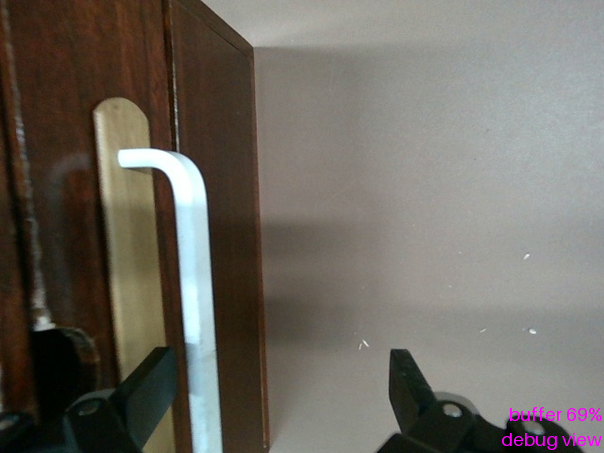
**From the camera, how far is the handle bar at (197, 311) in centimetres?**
roughly 14.8 centimeters

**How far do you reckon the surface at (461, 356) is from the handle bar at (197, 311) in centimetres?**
roughly 21.6 centimeters

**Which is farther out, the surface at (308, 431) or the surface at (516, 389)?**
the surface at (308, 431)

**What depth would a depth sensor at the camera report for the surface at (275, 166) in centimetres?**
roughly 29.5 centimeters

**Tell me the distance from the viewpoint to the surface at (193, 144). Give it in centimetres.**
roughly 20.2 centimeters

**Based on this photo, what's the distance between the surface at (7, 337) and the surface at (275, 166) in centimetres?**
roughly 21.4 centimeters

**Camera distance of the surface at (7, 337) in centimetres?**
roughly 10.9 centimeters

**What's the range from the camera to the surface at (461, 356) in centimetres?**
roughly 27.6 centimeters

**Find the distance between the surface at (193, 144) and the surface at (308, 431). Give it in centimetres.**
roughly 26.1 centimeters

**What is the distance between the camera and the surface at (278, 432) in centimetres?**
roughly 32.7 centimeters

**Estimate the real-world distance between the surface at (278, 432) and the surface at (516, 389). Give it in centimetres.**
roughly 20.0 centimeters

